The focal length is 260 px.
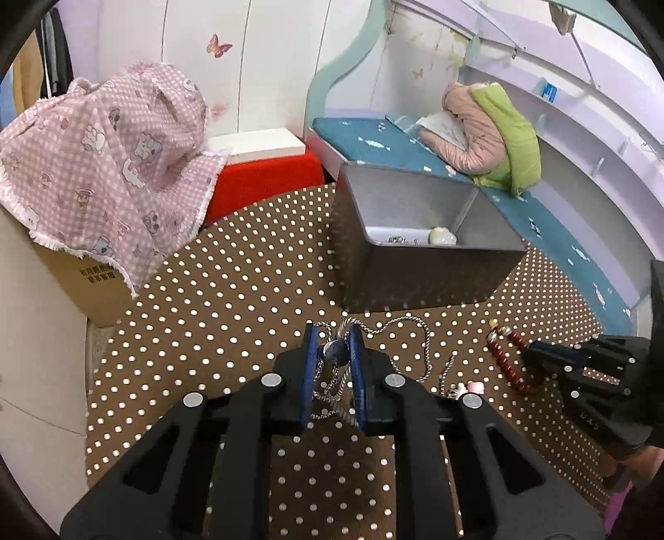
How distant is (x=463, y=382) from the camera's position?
153mm

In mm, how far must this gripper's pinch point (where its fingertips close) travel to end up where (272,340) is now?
49

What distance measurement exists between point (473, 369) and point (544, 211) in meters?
1.58

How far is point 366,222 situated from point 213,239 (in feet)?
0.47

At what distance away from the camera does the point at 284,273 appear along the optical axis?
0.20 meters

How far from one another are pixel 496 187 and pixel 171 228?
1481 millimetres

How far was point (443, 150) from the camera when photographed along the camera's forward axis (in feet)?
3.81

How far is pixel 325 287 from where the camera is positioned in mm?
192

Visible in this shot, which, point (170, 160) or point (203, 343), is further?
point (170, 160)

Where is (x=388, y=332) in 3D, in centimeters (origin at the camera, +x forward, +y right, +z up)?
(17.4, 4.0, -4.6)

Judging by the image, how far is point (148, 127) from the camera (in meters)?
0.49

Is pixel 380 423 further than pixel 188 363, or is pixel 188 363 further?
pixel 188 363

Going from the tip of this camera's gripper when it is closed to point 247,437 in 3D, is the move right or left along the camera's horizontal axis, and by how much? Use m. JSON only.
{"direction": "left", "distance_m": 0.020}

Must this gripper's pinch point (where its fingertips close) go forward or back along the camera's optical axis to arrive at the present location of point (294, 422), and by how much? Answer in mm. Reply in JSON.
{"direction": "back", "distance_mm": 71}

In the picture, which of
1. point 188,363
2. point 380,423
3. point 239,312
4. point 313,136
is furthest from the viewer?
point 313,136

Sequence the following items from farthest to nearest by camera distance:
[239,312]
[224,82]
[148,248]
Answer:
[224,82], [148,248], [239,312]

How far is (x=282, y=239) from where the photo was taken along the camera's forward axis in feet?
0.72

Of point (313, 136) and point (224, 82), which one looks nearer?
point (224, 82)

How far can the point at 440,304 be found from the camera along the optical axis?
0.633 ft

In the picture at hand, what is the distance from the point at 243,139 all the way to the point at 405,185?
1167 mm

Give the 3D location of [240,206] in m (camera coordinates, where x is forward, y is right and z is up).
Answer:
(1.132, -0.438, 0.289)

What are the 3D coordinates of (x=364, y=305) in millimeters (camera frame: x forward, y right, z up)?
(176, 23, -27)

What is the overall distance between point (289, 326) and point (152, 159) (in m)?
0.75

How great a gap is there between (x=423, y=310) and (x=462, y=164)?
120.2 centimetres

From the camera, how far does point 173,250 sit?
2.183ft

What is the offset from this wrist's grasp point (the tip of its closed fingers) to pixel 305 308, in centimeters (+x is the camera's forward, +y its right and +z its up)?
(4.7, -1.9, 0.6)

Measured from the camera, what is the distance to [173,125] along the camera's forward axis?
66.5cm
